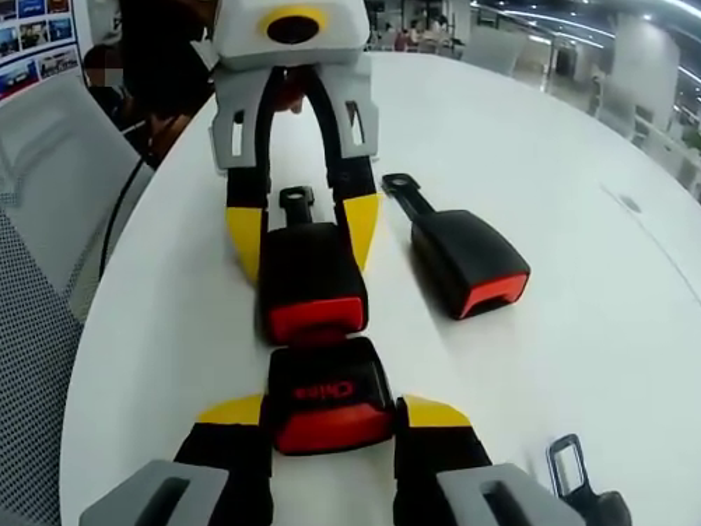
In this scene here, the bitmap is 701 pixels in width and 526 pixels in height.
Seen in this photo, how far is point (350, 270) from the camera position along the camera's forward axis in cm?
14.5

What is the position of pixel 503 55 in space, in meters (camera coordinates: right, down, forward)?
(0.802, -1.050, 1.077)

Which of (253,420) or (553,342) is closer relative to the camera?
(253,420)

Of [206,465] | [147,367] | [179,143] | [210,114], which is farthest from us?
[210,114]

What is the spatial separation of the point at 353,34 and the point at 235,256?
156 mm

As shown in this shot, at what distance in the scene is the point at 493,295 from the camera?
14.6 cm

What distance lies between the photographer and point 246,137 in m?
0.145

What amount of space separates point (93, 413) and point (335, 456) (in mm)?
137

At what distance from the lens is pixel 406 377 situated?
13.2 centimetres

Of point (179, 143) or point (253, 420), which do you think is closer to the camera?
point (253, 420)

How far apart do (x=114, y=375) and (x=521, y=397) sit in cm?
22.3

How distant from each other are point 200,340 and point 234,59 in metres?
0.150

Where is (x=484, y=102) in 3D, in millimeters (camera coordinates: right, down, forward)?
(299, -347, 529)

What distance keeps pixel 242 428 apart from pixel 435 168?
0.287 metres

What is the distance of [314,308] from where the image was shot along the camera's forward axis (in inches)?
5.05

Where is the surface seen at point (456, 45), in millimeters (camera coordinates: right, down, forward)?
(1705, -3296, 3397)

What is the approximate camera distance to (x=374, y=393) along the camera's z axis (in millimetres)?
105

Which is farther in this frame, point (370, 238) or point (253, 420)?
point (370, 238)

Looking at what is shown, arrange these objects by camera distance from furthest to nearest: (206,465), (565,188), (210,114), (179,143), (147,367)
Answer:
(210,114) > (179,143) > (565,188) > (147,367) > (206,465)

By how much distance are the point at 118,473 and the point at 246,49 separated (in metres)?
0.217

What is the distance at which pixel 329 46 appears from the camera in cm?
11.4

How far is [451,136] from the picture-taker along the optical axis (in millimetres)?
365

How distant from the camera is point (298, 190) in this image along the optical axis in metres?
0.228
